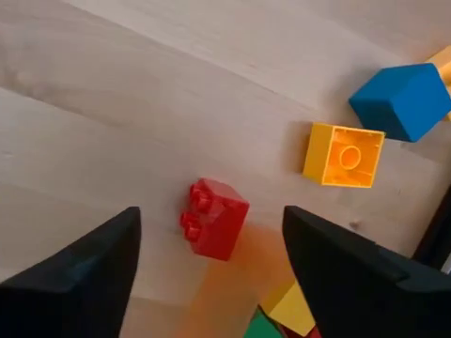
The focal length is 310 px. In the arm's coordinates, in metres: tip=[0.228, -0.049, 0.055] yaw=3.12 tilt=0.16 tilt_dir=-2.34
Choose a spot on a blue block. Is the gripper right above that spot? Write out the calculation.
Blue block: at (401, 99)
Going straight down, the gripper lands at: (197, 175)
Gap right in the image ≈ 0.101 m
Gap up in the image ≈ 0.043 m
Image right, in the arm's axes = (cos(yaw), sin(yaw)) = (cos(3.12), sin(3.12)) = (-1.000, 0.022)
Image up, in the arm's axes = (-sin(yaw), cos(yaw)) = (-0.022, -1.000)
Move = gap right · image right + gap up · image up = 0.101 · (-1.000, 0.022) + 0.043 · (-0.022, -1.000) = (-0.102, -0.041) m
Goal = tip + move = (0.228, -0.049) + (-0.102, -0.041) = (0.126, -0.090) m
Length of the move = √((-0.102)² + (-0.041)²) = 0.110 m
Lined up (within 0.02 m)? 0.110 ≥ 0.02, so no
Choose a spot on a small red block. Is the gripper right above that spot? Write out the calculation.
Small red block: at (212, 218)
Going straight down, the gripper lands at: (197, 175)
Gap right in the image ≈ 0.004 m
Gap up in the image ≈ -0.014 m
Image right, in the arm's axes = (cos(yaw), sin(yaw)) = (cos(3.12), sin(3.12)) = (-1.000, 0.022)
Image up, in the arm's axes = (-sin(yaw), cos(yaw)) = (-0.022, -1.000)
Move = gap right · image right + gap up · image up = 0.004 · (-1.000, 0.022) + (-0.014) · (-0.022, -1.000) = (-0.004, 0.014) m
Goal = tip + move = (0.228, -0.049) + (-0.004, 0.014) = (0.224, -0.035) m
Length of the move = √((-0.004)² + 0.014²) = 0.015 m
Lined up (within 0.02 m)? 0.015 < 0.02, so yes
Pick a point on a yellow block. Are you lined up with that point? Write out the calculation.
Yellow block: at (344, 154)
Going straight down, the gripper lands at: (197, 175)
Gap right in the image ≈ 0.080 m
Gap up in the image ≈ 0.013 m
Image right, in the arm's axes = (cos(yaw), sin(yaw)) = (cos(3.12), sin(3.12)) = (-1.000, 0.022)
Image up, in the arm's axes = (-sin(yaw), cos(yaw)) = (-0.022, -1.000)
Move = gap right · image right + gap up · image up = 0.080 · (-1.000, 0.022) + 0.013 · (-0.022, -1.000) = (-0.080, -0.011) m
Goal = tip + move = (0.228, -0.049) + (-0.080, -0.011) = (0.148, -0.060) m
Length of the move = √((-0.080)² + (-0.011)²) = 0.081 m
Lined up (within 0.02 m)? 0.081 ≥ 0.02, so no
